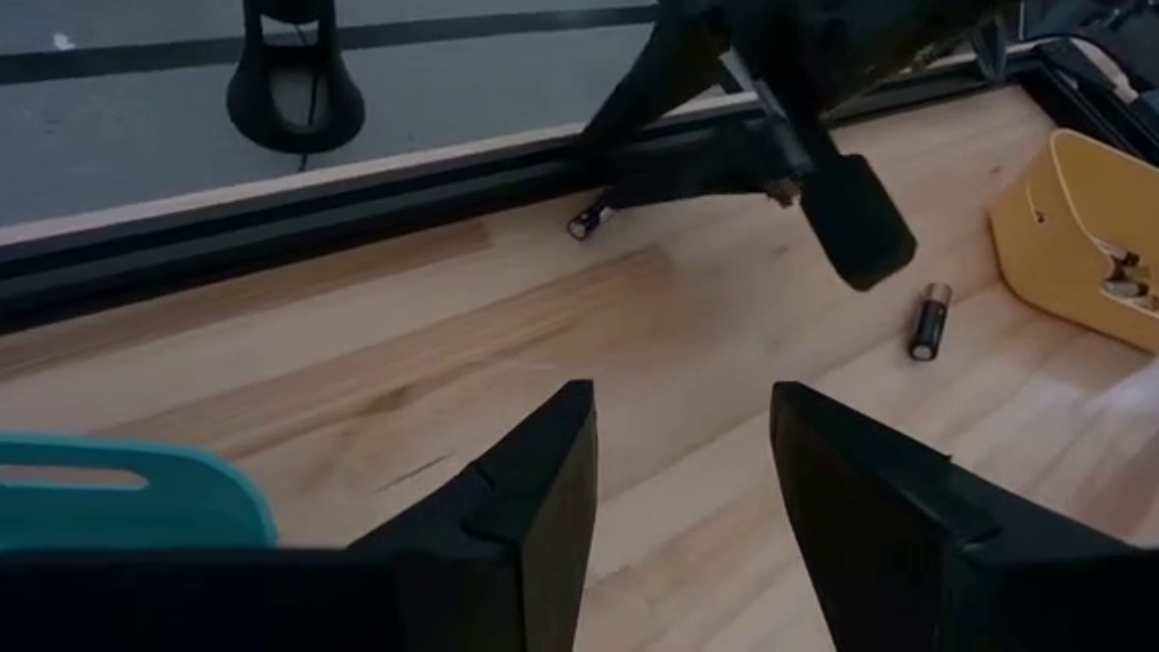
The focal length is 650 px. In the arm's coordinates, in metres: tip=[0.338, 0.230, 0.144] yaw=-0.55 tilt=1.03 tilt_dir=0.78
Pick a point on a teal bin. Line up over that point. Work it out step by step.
Teal bin: at (189, 504)
Where the gripper would land: (500, 585)
Offset right in the image ≈ -0.089 m
Offset up in the image ≈ 0.004 m
Image right, in the arm's axes = (cos(yaw), sin(yaw)) = (cos(-0.55), sin(-0.55)) = (0.853, -0.523)
Image up, in the arm's axes = (-sin(yaw), cos(yaw)) = (0.523, 0.853)
Move = offset right × image right + offset up × image up = -0.089 × (0.853, -0.523) + 0.004 × (0.523, 0.853) = (-0.074, 0.050) m
Goal = tip + move = (0.338, 0.230) + (-0.074, 0.050) = (0.264, 0.280) m
Length of the move = √((-0.074)² + 0.050²) = 0.089 m
Lined up already (within 0.02 m)? 0.089 ≥ 0.02, so no
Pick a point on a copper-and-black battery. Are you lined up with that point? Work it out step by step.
Copper-and-black battery: at (929, 332)
Where the gripper would land: (500, 585)
Offset right in the image ≈ 0.201 m
Offset up in the image ≈ 0.131 m
Image right, in the arm's axes = (cos(yaw), sin(yaw)) = (cos(-0.55), sin(-0.55)) = (0.853, -0.523)
Image up, in the arm's axes = (-sin(yaw), cos(yaw)) = (0.523, 0.853)
Move = offset right × image right + offset up × image up = 0.201 × (0.853, -0.523) + 0.131 × (0.523, 0.853) = (0.240, 0.007) m
Goal = tip + move = (0.338, 0.230) + (0.240, 0.007) = (0.578, 0.237) m
Length of the move = √(0.240² + 0.007²) = 0.240 m
Lined up (within 0.02 m)? 0.240 ≥ 0.02, so no
